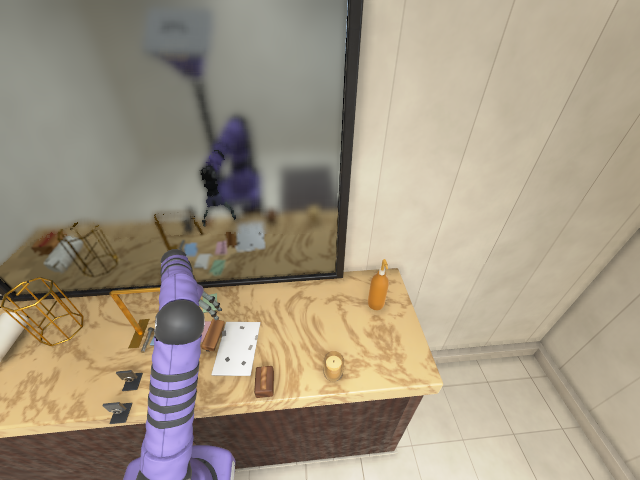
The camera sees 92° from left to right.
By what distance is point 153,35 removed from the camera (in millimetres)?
779

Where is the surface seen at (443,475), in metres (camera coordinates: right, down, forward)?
(0.654, 1.247, 1.624)

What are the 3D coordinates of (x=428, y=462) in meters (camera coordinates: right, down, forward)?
(0.590, 1.209, 1.667)

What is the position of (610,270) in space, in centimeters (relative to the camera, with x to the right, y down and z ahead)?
(151.9, 15.9, 160.4)

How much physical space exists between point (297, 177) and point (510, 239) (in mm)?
1047

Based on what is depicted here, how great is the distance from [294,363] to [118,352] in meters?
0.67

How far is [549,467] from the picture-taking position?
5.413 feet

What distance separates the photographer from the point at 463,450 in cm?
170.9

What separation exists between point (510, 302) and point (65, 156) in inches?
84.74

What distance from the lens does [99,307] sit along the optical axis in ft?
4.29

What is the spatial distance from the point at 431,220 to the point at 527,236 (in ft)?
1.67

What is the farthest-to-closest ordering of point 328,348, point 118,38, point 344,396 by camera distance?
1. point 328,348
2. point 344,396
3. point 118,38

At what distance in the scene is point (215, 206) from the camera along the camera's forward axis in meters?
1.13

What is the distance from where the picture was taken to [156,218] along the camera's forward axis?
1.14 meters

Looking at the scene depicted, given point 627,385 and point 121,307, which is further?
point 627,385

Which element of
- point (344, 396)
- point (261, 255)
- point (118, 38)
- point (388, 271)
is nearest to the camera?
point (118, 38)

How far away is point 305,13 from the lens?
779 millimetres

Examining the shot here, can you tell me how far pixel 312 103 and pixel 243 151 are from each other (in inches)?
10.61

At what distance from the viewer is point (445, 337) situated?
1.96 meters

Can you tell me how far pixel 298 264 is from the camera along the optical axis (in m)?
1.37

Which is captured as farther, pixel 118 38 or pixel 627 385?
pixel 627 385

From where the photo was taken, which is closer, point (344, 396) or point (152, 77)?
point (152, 77)

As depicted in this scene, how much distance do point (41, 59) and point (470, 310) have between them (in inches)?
81.59
